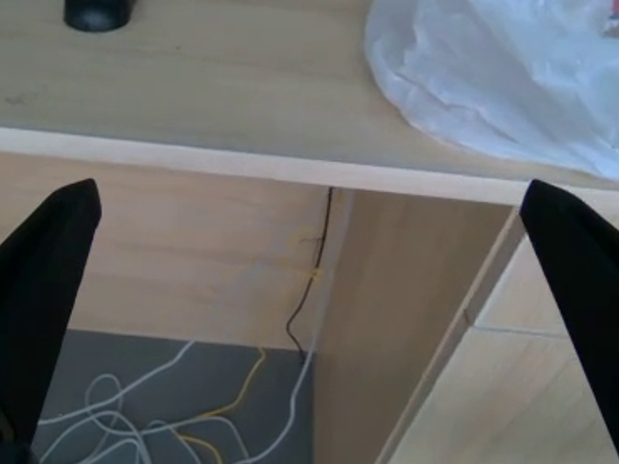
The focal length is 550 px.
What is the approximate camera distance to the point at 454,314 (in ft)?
1.530

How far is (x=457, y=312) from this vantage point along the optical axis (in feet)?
1.510

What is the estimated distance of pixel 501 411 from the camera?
538 mm

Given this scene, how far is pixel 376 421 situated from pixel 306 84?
0.447 m

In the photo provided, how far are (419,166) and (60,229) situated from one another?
26.0 cm

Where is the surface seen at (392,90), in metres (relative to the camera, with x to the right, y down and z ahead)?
(0.056, -0.094, 0.371)

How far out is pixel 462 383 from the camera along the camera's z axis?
50.3cm

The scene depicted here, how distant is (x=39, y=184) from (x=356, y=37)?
0.673m

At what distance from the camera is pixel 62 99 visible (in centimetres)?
33.9

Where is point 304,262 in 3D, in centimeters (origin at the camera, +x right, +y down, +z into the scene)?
(-0.9, 5.9, 102.3)

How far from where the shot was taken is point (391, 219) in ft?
2.190

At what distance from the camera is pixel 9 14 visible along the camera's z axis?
1.343 feet

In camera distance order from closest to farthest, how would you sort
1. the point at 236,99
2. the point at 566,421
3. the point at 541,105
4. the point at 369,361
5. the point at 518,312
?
the point at 541,105
the point at 236,99
the point at 518,312
the point at 566,421
the point at 369,361

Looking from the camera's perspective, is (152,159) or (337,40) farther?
(337,40)

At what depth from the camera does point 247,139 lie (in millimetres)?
333

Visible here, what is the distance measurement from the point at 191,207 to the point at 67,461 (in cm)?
55.5

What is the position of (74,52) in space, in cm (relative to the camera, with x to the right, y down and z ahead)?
(-16.8, -12.8, 38.0)

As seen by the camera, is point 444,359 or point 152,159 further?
point 444,359

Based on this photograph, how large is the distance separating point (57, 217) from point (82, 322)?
3.905 ft

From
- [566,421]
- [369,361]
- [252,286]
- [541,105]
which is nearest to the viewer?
[541,105]

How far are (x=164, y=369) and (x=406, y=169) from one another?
0.968m

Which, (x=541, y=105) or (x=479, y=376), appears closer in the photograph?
(x=541, y=105)

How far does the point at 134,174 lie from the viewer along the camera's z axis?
2.917 feet
